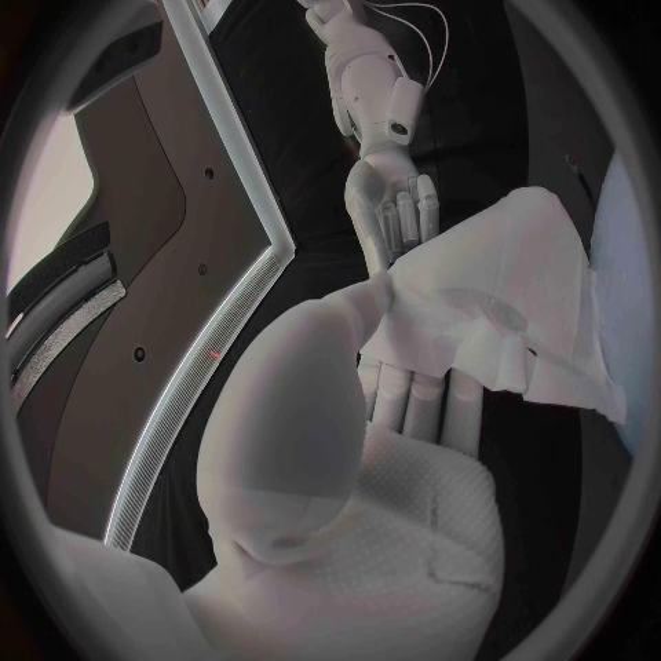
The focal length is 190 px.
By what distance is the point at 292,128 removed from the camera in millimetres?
1006

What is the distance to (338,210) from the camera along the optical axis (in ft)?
4.128

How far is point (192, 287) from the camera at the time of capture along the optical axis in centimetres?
107.3

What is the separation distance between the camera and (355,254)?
1.247 meters

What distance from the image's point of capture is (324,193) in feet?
4.036

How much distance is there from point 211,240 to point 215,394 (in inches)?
34.14

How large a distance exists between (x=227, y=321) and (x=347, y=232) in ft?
3.478

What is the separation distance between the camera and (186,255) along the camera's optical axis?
1002 millimetres

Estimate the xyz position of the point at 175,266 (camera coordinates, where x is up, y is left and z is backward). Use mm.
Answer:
(343, 1041, -954)

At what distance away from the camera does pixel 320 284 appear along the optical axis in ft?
4.064

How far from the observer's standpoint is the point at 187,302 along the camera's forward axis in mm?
1065

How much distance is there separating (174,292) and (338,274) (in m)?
1.117

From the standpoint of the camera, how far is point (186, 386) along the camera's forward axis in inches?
42.36

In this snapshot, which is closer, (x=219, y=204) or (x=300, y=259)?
(x=219, y=204)

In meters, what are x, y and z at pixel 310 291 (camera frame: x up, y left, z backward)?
(0.215, 0.151, -1.243)

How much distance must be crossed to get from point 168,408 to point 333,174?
172.0 centimetres

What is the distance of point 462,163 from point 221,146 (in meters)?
1.587

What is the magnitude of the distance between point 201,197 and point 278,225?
2.183ft

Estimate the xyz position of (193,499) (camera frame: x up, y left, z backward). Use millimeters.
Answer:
(-732, 758, -691)

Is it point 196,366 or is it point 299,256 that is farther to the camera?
point 299,256

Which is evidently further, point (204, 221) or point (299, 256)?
point (299, 256)
